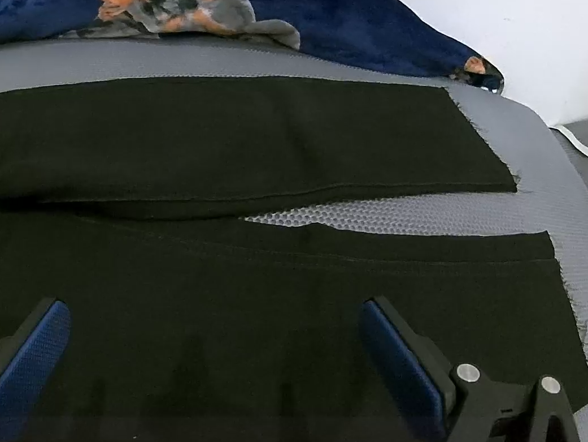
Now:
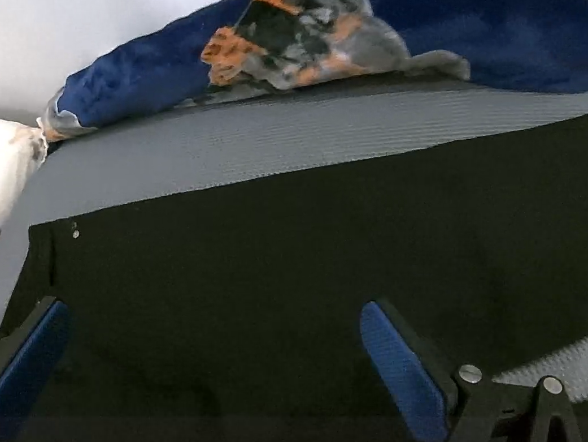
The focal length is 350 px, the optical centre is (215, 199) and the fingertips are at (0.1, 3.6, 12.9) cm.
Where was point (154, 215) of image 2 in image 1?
[35, 100]
